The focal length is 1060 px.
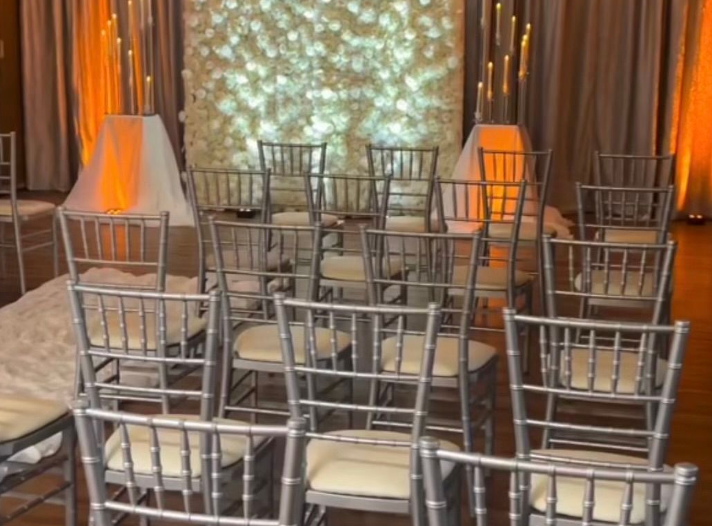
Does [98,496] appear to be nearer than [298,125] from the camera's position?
Yes

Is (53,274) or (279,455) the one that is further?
(53,274)

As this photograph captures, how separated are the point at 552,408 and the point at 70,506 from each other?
1280 millimetres

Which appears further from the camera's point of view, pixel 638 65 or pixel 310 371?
pixel 638 65

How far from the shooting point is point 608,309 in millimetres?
5569

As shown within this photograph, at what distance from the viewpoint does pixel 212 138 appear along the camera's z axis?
8.87 m

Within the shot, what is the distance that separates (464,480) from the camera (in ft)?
11.0

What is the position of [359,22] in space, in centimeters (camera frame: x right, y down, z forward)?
(2, -194, 856)

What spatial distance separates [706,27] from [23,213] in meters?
5.70

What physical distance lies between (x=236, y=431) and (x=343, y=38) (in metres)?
7.41

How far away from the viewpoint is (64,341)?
482cm

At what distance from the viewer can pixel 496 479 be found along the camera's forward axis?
11.1ft

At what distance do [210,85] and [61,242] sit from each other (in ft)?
7.05

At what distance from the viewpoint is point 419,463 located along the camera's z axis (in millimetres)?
2234

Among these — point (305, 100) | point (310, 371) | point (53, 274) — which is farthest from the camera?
point (305, 100)

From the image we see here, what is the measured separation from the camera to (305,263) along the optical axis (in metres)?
5.43

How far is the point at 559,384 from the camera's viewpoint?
281 cm

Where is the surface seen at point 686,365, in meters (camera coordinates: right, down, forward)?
(1.44, 0.45, 4.66)

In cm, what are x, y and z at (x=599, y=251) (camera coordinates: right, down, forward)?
(101, -5, 445)

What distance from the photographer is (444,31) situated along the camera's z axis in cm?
835

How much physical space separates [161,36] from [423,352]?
7713 mm

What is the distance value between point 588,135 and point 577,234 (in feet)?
4.13

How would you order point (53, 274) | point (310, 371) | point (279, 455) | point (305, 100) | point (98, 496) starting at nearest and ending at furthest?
point (98, 496)
point (310, 371)
point (279, 455)
point (53, 274)
point (305, 100)
